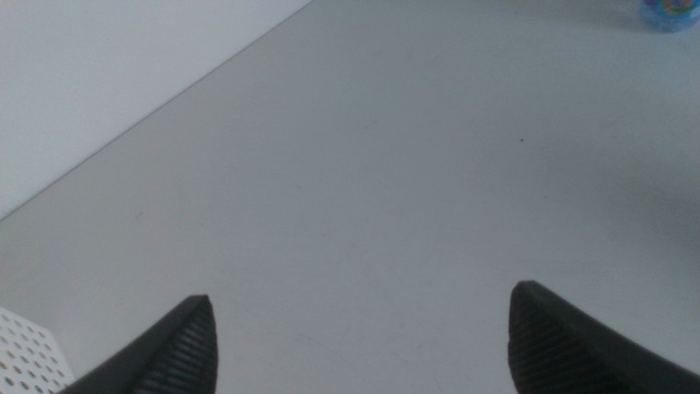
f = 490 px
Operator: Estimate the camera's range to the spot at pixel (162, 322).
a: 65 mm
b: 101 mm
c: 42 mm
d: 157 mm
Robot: b
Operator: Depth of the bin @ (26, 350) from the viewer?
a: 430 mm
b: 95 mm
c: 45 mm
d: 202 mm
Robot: a
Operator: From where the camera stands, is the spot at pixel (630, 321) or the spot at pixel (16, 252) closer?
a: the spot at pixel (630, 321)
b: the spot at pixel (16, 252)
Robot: a
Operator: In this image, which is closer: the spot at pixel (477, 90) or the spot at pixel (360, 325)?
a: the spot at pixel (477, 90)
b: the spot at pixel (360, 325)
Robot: b
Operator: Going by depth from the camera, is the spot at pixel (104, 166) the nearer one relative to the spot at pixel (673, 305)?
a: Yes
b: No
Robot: b
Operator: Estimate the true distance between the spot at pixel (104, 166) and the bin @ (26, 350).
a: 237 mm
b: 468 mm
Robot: a
